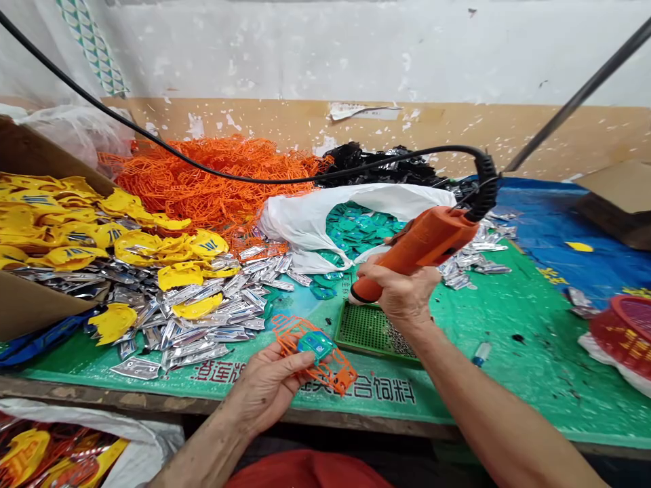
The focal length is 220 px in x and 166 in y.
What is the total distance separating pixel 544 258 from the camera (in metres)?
0.544

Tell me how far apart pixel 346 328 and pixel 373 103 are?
81.9 centimetres

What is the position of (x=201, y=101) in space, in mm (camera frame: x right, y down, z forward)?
(-387, -590, 645)

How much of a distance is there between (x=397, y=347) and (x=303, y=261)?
0.782 ft

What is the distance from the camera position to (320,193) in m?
0.495

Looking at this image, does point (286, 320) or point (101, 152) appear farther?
point (101, 152)

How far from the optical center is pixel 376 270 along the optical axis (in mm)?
236

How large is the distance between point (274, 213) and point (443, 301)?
1.340ft

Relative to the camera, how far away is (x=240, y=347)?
29.7 centimetres

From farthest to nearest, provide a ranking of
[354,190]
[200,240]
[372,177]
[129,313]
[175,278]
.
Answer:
[372,177]
[354,190]
[200,240]
[175,278]
[129,313]

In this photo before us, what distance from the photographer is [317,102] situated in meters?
0.669

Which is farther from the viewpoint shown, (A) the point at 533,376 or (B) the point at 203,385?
(A) the point at 533,376

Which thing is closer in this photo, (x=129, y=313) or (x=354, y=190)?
(x=129, y=313)

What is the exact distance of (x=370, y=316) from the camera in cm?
35.2

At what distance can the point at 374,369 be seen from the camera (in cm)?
29.5

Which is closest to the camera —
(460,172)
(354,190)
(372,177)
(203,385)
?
(203,385)

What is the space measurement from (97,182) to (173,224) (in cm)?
18.5

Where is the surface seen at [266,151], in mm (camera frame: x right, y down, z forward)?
(-164, -341, 588)

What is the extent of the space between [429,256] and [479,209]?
0.202ft

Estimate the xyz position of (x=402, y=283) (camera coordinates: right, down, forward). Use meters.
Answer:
(0.076, 0.053, 0.224)

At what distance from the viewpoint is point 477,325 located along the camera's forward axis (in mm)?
371

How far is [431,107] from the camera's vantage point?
0.675 m

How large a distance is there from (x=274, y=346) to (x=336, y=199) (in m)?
0.367
